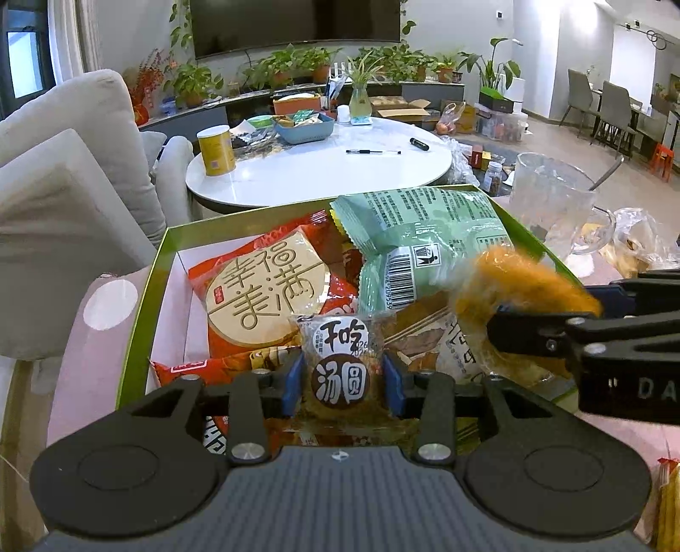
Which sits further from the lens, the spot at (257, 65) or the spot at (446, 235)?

spot at (257, 65)

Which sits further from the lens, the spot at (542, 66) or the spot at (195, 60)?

spot at (542, 66)

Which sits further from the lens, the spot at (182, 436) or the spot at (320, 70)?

spot at (320, 70)

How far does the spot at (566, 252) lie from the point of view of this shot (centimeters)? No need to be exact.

26

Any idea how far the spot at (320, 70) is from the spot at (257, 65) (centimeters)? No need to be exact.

46

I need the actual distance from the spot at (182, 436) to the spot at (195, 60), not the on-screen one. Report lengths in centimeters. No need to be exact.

245

